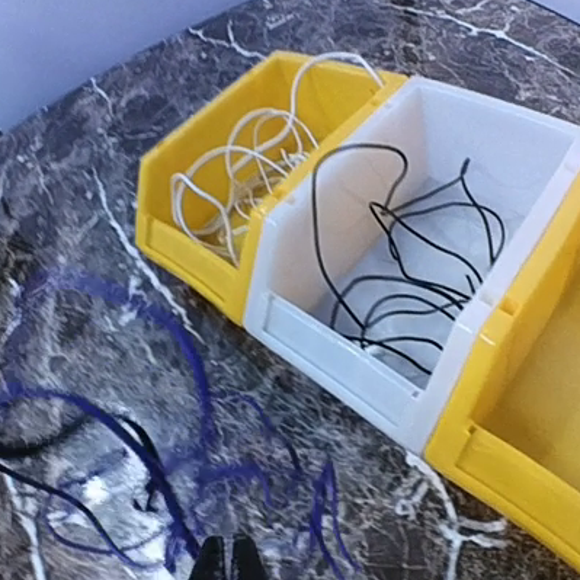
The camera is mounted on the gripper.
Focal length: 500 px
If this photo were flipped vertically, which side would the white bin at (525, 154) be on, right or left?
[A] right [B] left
A

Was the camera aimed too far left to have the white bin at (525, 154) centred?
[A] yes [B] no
A

